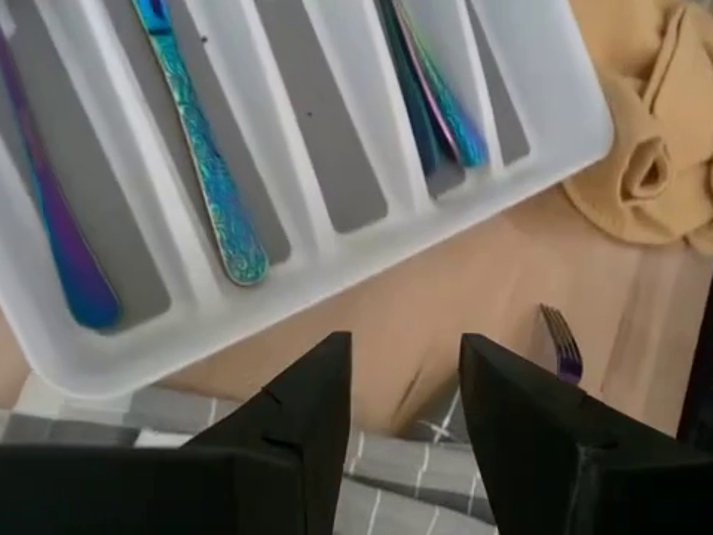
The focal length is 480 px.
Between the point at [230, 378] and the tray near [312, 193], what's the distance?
4 in
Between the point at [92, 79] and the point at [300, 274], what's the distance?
5 in
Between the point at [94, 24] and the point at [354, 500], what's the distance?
9 in
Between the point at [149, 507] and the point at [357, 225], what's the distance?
8 in
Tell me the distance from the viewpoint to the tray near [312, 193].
9 in
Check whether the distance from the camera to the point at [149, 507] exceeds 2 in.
no
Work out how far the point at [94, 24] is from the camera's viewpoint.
8 in
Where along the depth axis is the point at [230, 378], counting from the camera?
8 in
